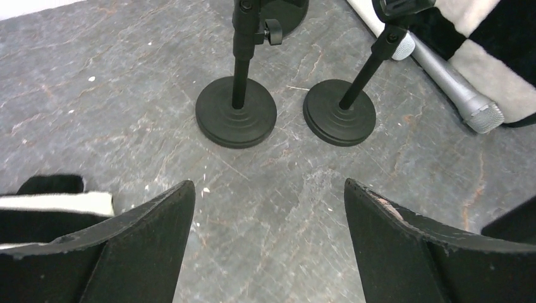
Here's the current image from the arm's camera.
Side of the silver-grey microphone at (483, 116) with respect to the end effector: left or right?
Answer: right
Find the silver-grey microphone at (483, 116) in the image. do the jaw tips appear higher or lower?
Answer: lower
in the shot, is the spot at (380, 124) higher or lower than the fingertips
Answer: higher
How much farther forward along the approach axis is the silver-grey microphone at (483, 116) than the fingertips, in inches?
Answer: 8.9 in
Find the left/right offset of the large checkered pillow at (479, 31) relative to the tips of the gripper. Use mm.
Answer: right 297 mm
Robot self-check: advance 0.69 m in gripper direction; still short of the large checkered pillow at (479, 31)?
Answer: no
